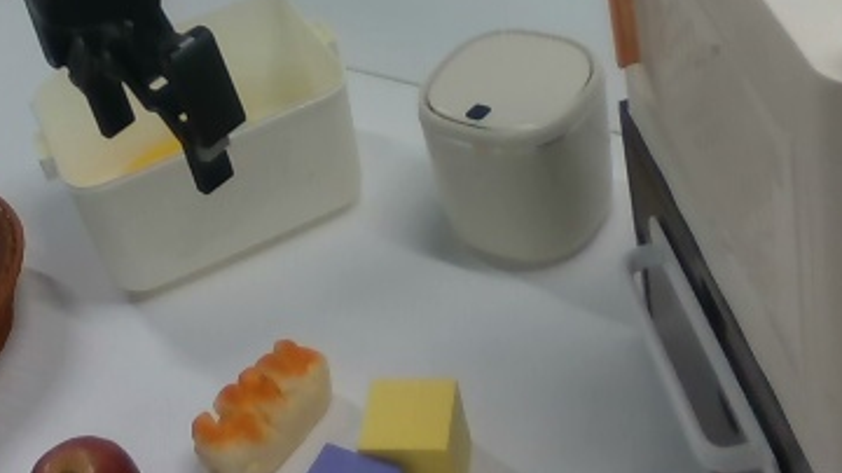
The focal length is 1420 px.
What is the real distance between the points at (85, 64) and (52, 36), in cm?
3.8
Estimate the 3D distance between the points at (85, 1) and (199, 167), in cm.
11.4
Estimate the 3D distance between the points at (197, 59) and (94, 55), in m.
0.088
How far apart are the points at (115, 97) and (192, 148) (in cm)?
9.4
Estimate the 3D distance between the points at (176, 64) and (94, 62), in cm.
10.6
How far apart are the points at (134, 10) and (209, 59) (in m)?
0.044
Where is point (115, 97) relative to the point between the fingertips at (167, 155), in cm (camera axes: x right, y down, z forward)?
-3.1, -3.2, 1.9
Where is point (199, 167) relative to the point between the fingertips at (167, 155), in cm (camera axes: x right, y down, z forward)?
2.2, 0.2, -5.0
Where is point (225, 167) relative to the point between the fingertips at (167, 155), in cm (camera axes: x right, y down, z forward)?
3.5, 0.3, -4.4
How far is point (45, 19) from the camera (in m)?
0.713
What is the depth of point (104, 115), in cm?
81.6
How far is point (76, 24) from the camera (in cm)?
70.3
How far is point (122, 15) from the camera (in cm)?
70.3
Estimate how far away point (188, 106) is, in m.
0.707
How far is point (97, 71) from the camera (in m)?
0.805
